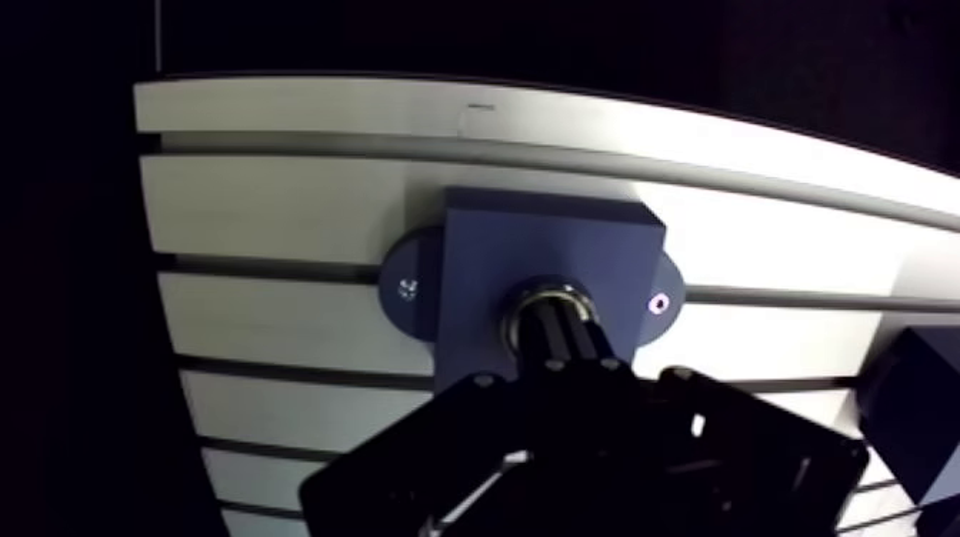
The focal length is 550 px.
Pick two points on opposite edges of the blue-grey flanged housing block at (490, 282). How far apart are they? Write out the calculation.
Real span ≈ 10.3 cm
Edges: (381, 301), (664, 253)
Span in pixels = √((664 − 381)² + (301 − 253)²) = 287 px
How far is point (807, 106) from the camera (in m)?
0.183
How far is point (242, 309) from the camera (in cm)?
21.3
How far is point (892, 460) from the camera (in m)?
0.224
